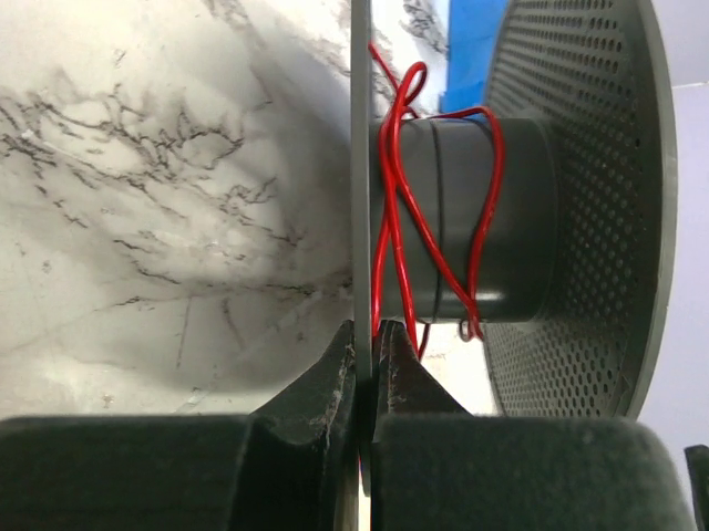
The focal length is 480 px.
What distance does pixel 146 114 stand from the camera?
187mm

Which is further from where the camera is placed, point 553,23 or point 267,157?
point 267,157

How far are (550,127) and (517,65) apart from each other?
0.042m

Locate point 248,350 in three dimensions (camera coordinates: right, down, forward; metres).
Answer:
(-0.048, 0.039, 0.226)

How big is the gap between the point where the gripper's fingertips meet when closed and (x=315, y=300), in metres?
0.112

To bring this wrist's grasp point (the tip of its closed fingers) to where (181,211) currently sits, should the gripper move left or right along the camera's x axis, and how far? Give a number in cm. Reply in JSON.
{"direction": "left", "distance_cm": 7.6}

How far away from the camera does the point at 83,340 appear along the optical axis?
0.173 m

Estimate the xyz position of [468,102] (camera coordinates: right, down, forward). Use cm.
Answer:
(8.1, -11.6, 33.6)

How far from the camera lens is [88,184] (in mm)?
172

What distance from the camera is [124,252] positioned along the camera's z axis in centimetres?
18.2

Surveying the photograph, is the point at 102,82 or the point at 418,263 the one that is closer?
the point at 418,263

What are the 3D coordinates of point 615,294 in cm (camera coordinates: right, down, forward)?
(6.3, 0.7, 10.9)

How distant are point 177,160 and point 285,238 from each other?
0.063 m

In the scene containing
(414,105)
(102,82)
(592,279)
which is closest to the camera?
(592,279)

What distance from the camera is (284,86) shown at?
0.779ft

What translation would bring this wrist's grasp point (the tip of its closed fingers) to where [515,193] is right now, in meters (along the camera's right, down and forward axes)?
(0.043, -0.043, -0.004)

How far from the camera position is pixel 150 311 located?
19.0 centimetres

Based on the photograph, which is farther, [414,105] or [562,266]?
[414,105]

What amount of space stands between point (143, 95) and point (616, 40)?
0.161 meters

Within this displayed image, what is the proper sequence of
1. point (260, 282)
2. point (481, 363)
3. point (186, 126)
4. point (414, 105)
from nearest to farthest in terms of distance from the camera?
point (186, 126)
point (260, 282)
point (414, 105)
point (481, 363)

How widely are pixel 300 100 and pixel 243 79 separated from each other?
1.37 inches

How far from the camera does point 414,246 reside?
14.6 centimetres

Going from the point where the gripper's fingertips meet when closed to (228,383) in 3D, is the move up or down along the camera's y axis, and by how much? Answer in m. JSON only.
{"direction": "down", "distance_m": 0.032}

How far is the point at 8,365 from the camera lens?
15.7 centimetres

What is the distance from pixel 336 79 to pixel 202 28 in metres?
0.081

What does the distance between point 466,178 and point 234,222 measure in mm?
113

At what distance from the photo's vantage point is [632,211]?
10.3 cm
